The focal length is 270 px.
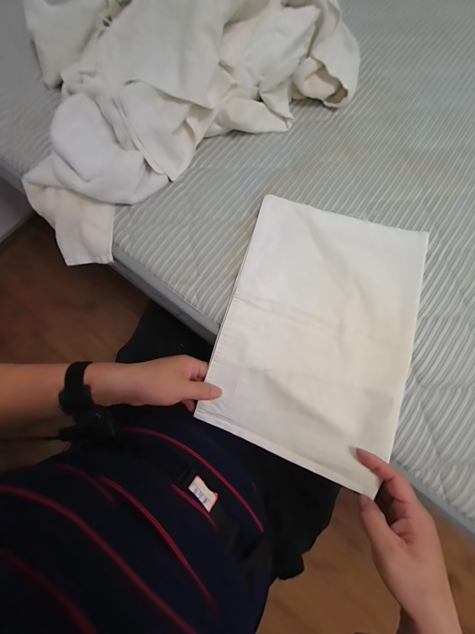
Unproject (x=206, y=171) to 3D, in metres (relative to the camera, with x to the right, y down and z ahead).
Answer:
(-0.058, -0.269, 0.497)

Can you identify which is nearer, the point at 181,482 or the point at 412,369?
the point at 181,482

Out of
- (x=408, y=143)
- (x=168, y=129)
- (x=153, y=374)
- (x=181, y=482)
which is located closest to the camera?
(x=181, y=482)

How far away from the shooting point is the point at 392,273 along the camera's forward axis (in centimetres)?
42.5

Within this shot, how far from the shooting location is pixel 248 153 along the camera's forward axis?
1.695 ft

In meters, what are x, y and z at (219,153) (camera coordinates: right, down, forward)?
(-0.035, -0.314, 0.515)

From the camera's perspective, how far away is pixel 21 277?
1125 millimetres

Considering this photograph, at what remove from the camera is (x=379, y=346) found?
405 mm

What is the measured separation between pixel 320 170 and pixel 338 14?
1.037 ft

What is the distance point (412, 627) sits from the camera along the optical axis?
274 mm

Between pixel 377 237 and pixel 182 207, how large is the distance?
33.8 cm

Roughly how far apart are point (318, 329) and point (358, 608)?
1.034 metres

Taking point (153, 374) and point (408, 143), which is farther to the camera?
point (408, 143)

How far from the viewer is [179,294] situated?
17.25 inches

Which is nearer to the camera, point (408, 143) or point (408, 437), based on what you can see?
point (408, 437)

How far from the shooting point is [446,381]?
401 millimetres

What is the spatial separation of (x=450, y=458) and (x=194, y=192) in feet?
1.906

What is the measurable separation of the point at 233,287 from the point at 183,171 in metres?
0.245

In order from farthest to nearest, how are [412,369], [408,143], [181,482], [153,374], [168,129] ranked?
1. [408,143]
2. [168,129]
3. [412,369]
4. [153,374]
5. [181,482]

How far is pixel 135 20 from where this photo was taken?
44.0 centimetres

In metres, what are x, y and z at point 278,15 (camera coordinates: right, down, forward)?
(0.070, -0.521, 0.464)

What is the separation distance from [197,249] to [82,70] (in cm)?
36.1

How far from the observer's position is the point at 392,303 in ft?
1.348
